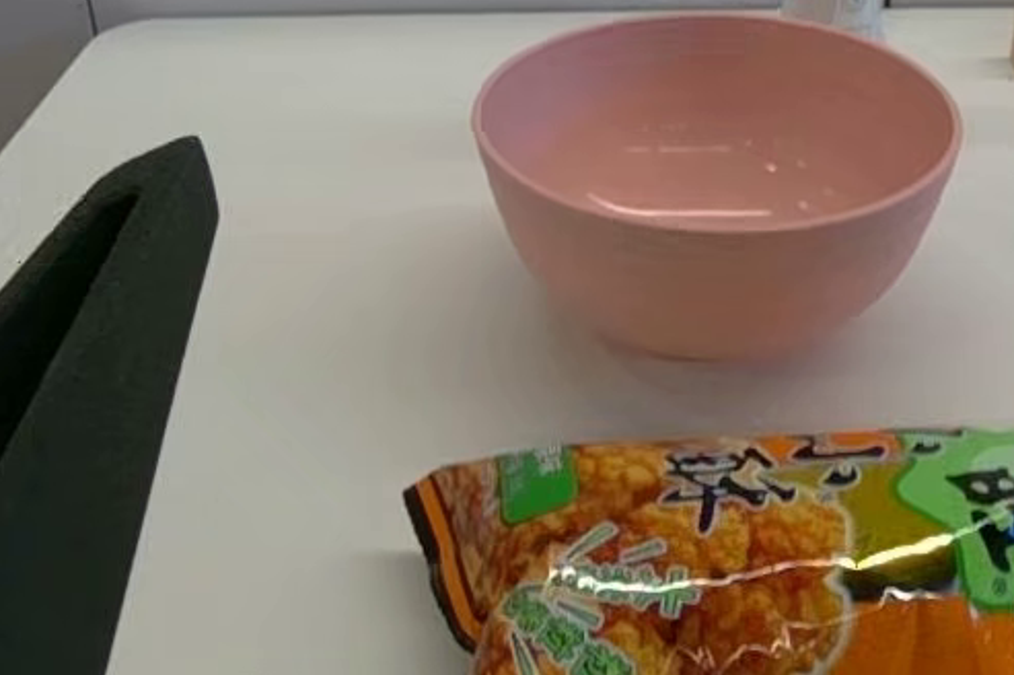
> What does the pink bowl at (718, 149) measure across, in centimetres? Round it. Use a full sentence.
The pink bowl at (718, 149) has a width of 13 centimetres.
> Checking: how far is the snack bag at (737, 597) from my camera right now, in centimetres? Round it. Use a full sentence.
Relative to the camera, the snack bag at (737, 597) sits at a depth of 28 centimetres.
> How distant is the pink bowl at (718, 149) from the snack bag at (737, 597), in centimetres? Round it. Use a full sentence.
Taking depth into account, the snack bag at (737, 597) and the pink bowl at (718, 149) are 23 centimetres apart.
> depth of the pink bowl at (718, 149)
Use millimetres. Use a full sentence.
The camera sees the pink bowl at (718, 149) at a depth of 479 millimetres.
